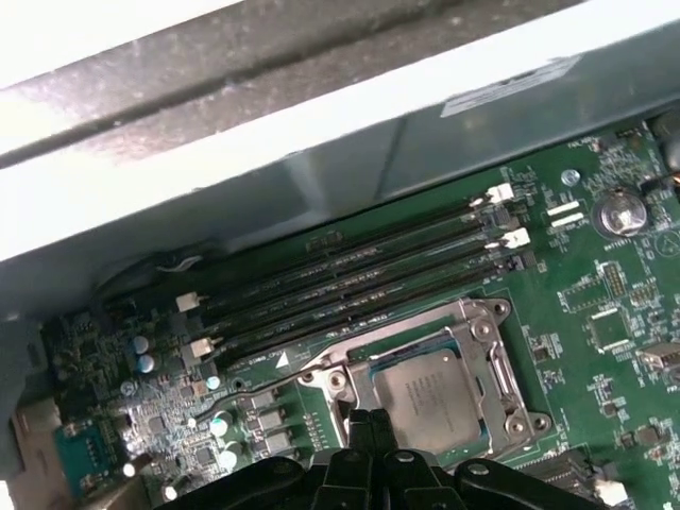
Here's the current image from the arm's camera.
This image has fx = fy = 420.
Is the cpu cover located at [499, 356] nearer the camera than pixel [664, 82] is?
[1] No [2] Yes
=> 1
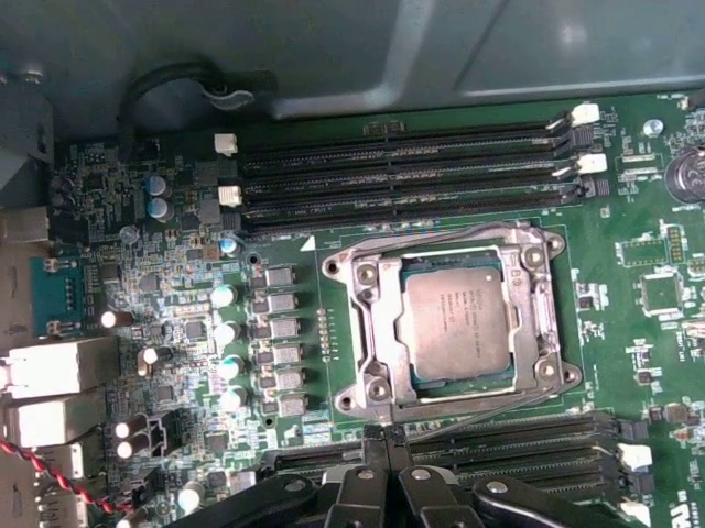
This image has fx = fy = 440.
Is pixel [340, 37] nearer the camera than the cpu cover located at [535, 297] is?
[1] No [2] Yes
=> 2
